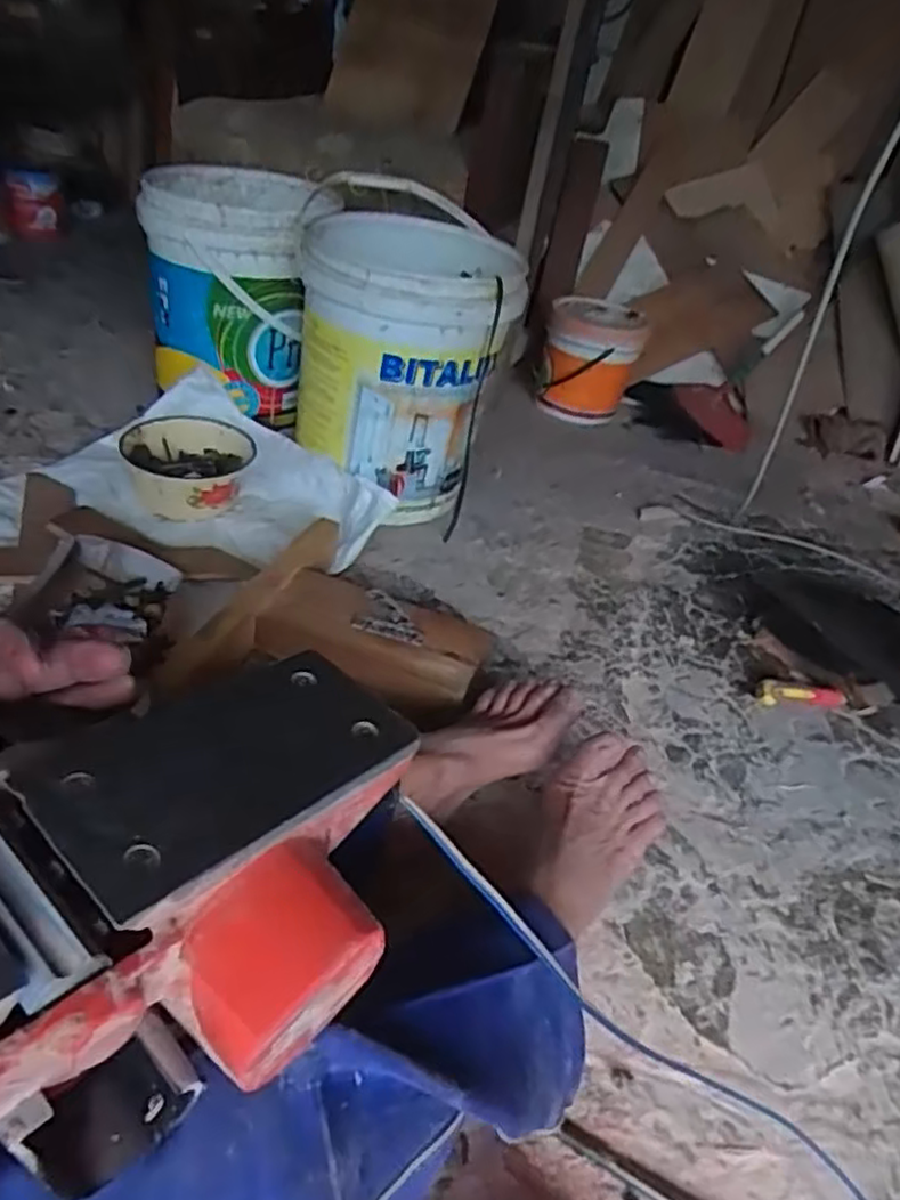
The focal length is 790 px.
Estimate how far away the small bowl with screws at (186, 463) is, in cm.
114.3
